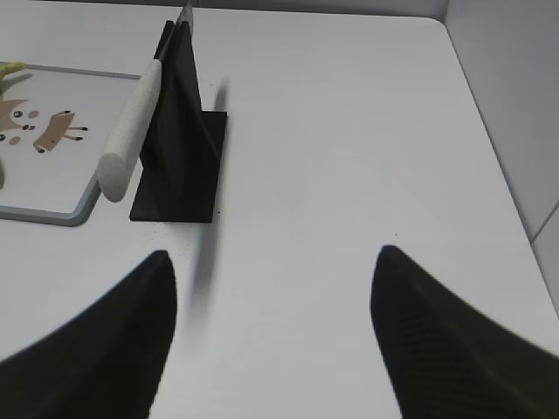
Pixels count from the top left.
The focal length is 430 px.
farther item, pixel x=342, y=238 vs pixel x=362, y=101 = pixel x=362, y=101
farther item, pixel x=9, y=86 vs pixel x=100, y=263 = pixel x=9, y=86
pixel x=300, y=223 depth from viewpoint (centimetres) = 42.6
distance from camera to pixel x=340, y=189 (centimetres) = 45.3
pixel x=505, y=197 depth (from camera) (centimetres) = 45.2
